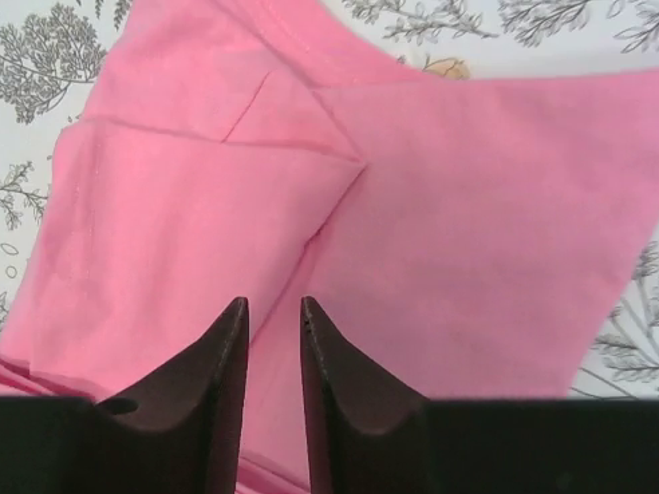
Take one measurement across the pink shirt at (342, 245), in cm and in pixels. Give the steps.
Actual size: about 22.5 cm
Edges: (85, 111), (576, 368)
Size in pixels = sqrt((576 - 85)^2 + (368 - 111)^2) = 554 px
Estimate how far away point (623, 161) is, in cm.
17.5
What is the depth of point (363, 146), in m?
0.203
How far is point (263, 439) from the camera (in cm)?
20.8
